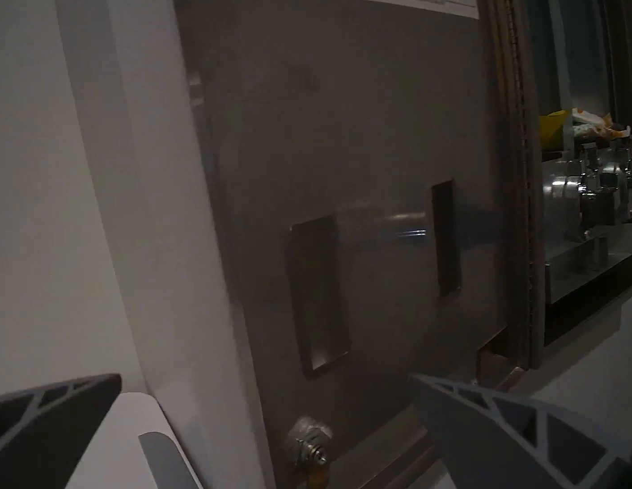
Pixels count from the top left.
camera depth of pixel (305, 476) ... 23.9 centimeters.
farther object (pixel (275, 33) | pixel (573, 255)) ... Pixel (573, 255).
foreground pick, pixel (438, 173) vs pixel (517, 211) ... Pixel (438, 173).
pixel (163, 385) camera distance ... 41.1 centimeters.
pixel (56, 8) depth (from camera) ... 42.2 centimeters.
